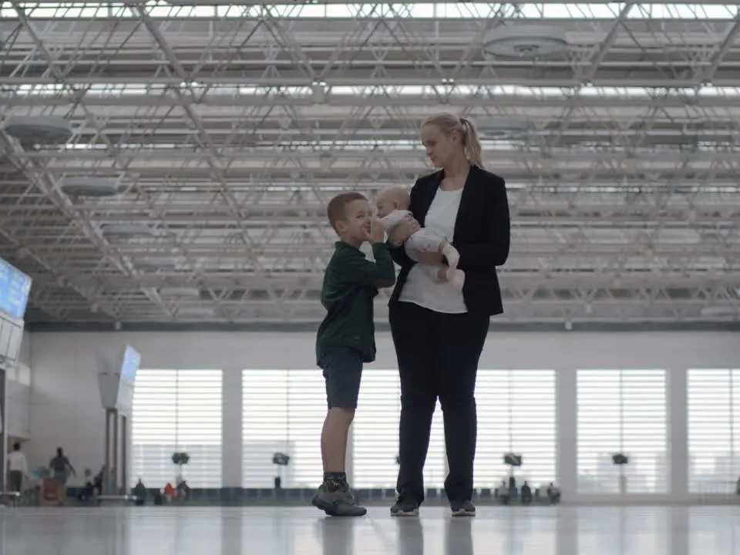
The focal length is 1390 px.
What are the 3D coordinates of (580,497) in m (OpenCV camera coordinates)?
(8.34, 8.71, 54.99)

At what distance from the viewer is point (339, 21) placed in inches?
1009

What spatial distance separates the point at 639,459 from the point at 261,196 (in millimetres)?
23728

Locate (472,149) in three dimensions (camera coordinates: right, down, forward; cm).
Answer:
(49, -60, 658)

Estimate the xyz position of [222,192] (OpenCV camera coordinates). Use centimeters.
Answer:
(-380, -219, 3583)

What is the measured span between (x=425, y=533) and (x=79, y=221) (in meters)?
35.0

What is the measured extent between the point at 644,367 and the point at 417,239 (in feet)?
167

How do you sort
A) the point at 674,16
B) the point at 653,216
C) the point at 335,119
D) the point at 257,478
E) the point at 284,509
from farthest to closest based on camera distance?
the point at 257,478 > the point at 653,216 > the point at 335,119 > the point at 674,16 > the point at 284,509

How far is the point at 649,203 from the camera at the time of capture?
127 feet

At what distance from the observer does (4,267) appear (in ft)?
74.8

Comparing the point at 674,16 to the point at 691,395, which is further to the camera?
the point at 691,395

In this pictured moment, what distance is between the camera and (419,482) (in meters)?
6.28

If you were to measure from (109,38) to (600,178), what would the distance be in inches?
611

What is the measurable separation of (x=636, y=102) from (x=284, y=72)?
6.94 m

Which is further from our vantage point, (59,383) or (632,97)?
(59,383)

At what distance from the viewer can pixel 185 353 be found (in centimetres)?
5613

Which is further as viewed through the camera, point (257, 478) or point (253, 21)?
point (257, 478)

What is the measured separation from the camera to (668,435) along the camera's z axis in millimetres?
55354

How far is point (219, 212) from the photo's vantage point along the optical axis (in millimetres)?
38425

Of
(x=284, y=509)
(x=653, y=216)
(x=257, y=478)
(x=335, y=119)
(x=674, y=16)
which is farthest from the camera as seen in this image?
(x=257, y=478)

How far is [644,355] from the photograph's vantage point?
56.0 meters

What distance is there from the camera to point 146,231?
35.1 meters

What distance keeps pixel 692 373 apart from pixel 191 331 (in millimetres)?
20237
